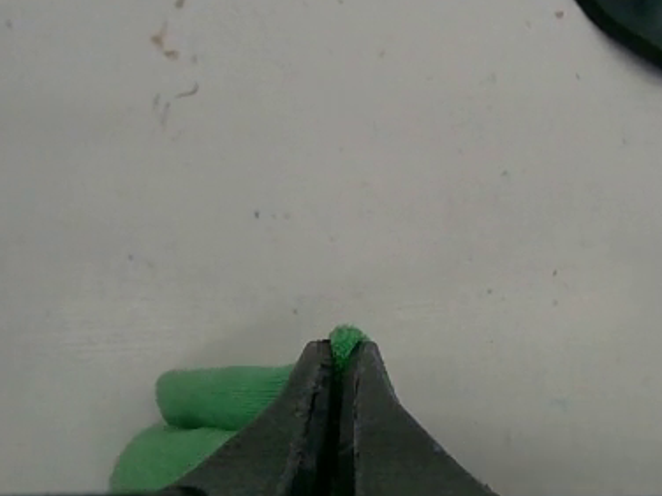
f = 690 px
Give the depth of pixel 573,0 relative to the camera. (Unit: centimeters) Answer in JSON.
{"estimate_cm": 46.6}
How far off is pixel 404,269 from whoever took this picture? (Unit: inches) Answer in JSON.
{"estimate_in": 16.6}
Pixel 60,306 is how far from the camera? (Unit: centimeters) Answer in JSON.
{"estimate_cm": 40.9}
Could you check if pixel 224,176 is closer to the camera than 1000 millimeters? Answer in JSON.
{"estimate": true}
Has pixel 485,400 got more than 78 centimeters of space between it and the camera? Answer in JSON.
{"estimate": false}
